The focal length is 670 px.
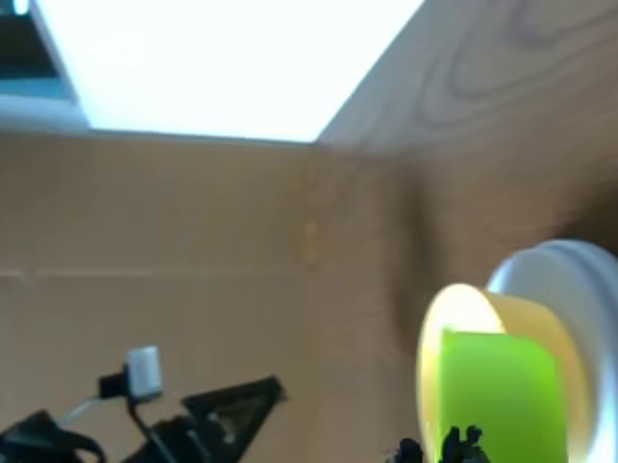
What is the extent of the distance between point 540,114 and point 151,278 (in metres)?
0.794

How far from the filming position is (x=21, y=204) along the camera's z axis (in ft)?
3.525

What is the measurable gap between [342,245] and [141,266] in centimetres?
34.3

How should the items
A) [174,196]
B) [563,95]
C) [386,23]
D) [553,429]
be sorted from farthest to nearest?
[174,196], [386,23], [563,95], [553,429]

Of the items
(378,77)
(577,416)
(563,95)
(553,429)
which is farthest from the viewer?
(378,77)

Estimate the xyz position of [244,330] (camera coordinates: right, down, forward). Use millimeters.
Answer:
(-100, 161, 1108)

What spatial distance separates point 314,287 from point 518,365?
1.012 meters

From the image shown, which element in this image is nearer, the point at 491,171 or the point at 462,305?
the point at 462,305

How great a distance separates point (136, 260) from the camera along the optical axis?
1.091 metres

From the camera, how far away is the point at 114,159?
3.620 ft

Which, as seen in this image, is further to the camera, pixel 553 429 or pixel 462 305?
pixel 462 305

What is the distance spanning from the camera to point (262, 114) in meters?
1.021

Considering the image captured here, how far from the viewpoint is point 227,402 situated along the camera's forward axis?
0.543 m

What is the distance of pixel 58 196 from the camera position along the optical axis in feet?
3.552

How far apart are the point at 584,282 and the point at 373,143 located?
0.504 meters

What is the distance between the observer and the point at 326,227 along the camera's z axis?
3.425 feet

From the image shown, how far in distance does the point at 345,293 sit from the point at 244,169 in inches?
12.80

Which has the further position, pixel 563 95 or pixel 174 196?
pixel 174 196

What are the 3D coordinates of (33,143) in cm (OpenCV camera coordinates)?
(-40.5, -13.2, 108.8)

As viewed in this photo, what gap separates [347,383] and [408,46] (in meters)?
0.456

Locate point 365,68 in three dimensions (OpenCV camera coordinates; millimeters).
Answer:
(72, -197, 819)

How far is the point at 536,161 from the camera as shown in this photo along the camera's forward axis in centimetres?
42.0

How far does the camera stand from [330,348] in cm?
100.1
